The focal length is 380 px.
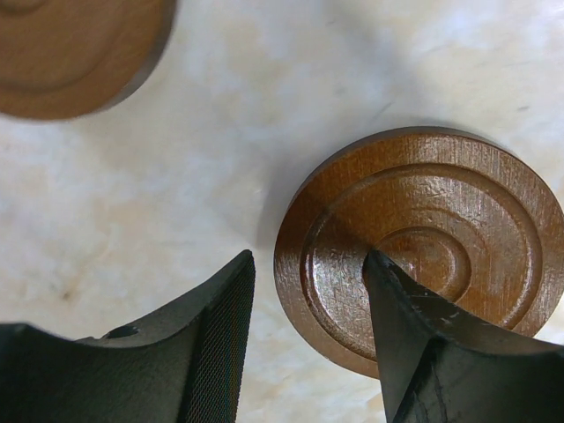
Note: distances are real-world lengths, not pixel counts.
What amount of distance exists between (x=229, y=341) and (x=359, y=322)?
73 mm

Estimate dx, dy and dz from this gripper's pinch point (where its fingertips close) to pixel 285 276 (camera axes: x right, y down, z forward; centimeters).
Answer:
(-0.9, 0.7, 0.6)

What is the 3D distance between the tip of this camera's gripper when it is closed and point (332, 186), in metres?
0.03

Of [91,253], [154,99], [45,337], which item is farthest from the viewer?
[91,253]

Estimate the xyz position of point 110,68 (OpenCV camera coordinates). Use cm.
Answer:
(-5.8, -4.9, 13.4)

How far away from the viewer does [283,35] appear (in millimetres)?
127

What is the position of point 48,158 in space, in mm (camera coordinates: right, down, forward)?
(-94, -22, 161)

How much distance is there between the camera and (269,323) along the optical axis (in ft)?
0.58

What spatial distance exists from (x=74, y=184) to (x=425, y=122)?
0.465 feet

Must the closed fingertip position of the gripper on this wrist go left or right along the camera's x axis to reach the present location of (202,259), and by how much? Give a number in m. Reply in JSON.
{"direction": "left", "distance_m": 0.046}

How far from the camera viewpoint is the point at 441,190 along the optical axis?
12.9 centimetres

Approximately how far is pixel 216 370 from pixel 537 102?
128 mm

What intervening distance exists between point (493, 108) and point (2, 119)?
0.18 meters

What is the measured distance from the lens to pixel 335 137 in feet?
0.45

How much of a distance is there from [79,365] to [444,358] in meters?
0.05

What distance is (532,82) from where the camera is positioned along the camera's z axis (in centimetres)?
11.8

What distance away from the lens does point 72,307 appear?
192 mm

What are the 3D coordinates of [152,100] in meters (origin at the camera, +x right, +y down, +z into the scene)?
(-0.047, -0.041, 0.144)

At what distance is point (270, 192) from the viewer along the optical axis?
0.492ft

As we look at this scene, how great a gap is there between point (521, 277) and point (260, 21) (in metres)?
0.13

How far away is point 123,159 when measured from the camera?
0.510ft

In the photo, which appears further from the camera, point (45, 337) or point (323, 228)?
point (323, 228)

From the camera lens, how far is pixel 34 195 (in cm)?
17.0

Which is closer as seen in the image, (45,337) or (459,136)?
(45,337)

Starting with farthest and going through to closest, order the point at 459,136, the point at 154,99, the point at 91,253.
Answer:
the point at 91,253
the point at 154,99
the point at 459,136

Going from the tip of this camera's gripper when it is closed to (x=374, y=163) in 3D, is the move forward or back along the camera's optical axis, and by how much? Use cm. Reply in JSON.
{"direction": "back", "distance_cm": 1.8}

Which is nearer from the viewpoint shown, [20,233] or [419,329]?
[419,329]
